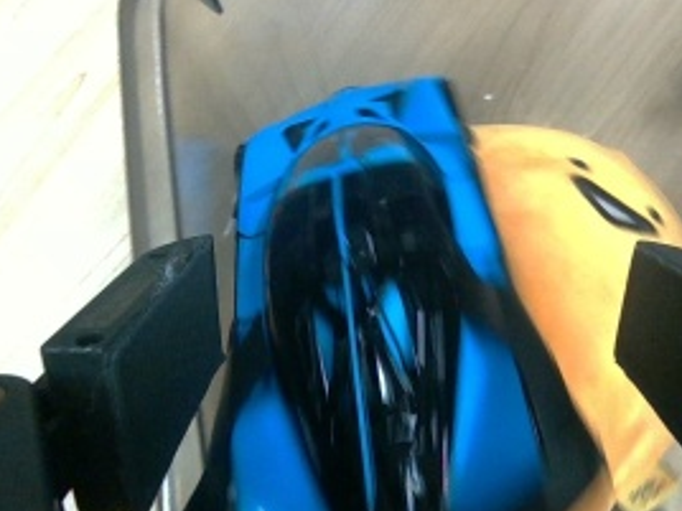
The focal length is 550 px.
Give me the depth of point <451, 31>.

26.2 cm

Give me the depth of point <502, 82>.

25.4 cm

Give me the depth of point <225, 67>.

26.7 cm

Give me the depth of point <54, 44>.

27.6 cm

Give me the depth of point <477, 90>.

25.4 cm

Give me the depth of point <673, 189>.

23.8 cm

